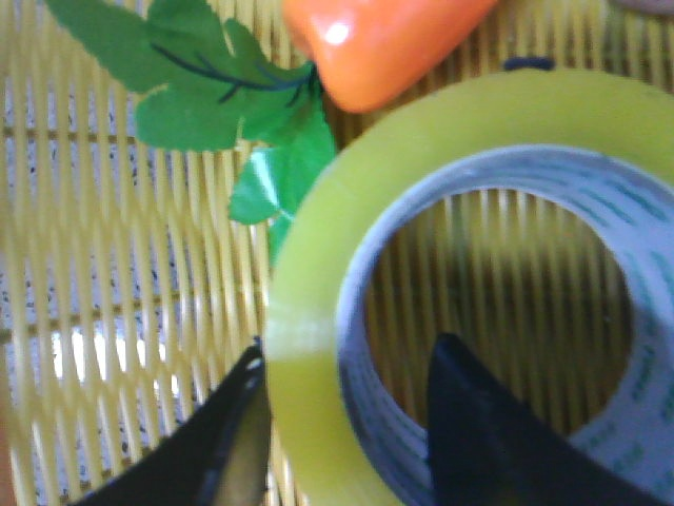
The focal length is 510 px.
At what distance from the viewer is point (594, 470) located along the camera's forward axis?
0.066m

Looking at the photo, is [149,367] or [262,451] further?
[149,367]

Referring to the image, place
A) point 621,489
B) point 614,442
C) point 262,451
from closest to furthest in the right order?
point 621,489 → point 262,451 → point 614,442

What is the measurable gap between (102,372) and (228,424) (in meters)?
0.084

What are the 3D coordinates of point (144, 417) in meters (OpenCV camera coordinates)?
(-0.057, 0.051, 0.151)

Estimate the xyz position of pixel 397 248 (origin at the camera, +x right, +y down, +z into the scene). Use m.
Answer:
(0.017, 0.002, 0.156)

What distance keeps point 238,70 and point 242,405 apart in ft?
0.342

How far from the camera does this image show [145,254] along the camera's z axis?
155 mm

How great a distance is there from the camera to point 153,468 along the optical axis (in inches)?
2.87

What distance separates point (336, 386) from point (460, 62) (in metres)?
0.104

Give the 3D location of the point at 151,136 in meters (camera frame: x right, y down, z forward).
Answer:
(-0.056, -0.031, 0.154)

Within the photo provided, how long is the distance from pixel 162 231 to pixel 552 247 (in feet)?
0.381

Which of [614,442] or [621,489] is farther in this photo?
[614,442]

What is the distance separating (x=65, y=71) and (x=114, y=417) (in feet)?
0.331

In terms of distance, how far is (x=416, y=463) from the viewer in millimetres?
124

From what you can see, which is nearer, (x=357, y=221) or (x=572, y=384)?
(x=357, y=221)

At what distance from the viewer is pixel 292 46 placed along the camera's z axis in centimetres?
16.0

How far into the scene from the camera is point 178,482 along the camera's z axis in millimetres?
69

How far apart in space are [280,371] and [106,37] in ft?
0.357

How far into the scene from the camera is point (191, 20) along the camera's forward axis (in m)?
0.155

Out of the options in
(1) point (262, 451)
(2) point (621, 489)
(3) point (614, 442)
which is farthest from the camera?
(3) point (614, 442)

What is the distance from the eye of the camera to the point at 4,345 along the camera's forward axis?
0.475 feet

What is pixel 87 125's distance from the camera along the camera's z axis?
154 millimetres
